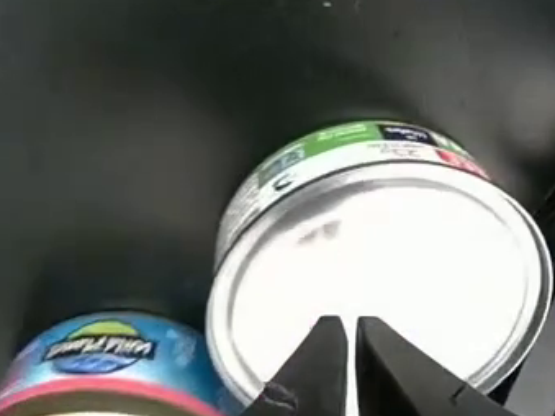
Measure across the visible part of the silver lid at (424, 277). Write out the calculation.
Real span ≈ 8.8 cm
Endpoints: (213, 286), (548, 272)
Span in the image = √((548 − 213)² + (286 − 272)²) = 335 px
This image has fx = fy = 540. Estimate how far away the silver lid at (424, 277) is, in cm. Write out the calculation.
Distance from the camera = focal length × real span / span in the image = 540 × 8.8 / 335 = 14.2 cm
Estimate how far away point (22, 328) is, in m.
0.173
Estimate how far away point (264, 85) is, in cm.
13.7
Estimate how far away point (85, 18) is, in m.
0.124
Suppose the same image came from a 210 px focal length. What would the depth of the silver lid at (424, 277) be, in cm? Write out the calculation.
Distance from the camera = focal length × real span / span in the image = 210 × 8.8 / 335 = 5.5 cm
